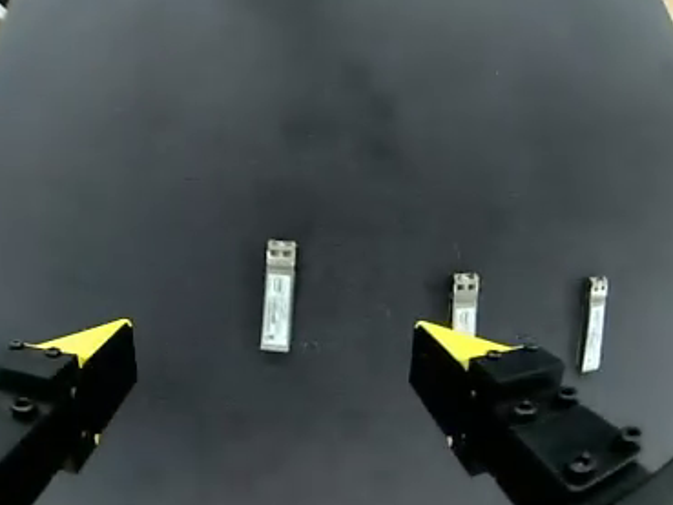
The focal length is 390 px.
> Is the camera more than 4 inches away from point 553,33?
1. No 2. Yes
2. Yes
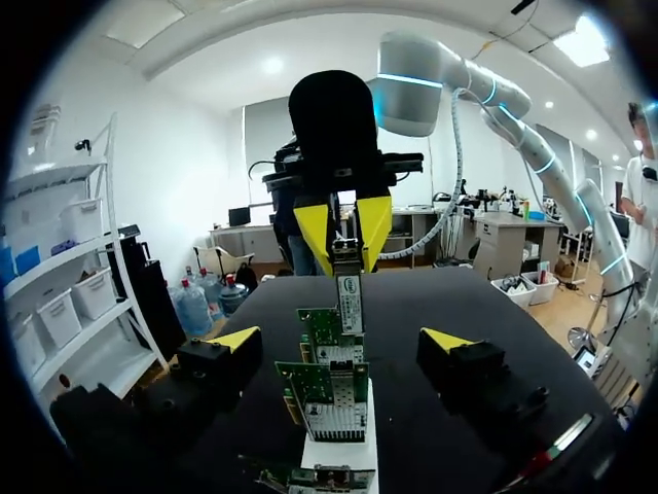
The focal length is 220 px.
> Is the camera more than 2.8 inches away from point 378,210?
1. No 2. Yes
2. Yes
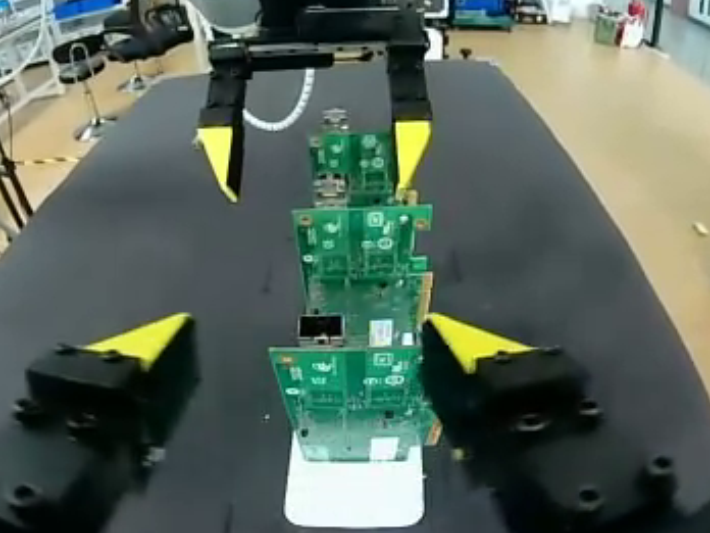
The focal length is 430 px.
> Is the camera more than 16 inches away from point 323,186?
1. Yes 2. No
2. No
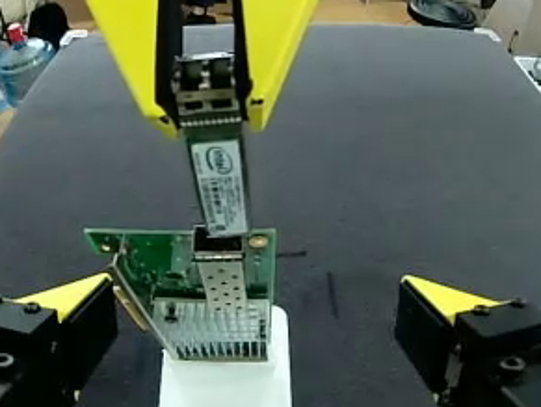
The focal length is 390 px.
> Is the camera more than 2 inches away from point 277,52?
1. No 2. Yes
2. Yes
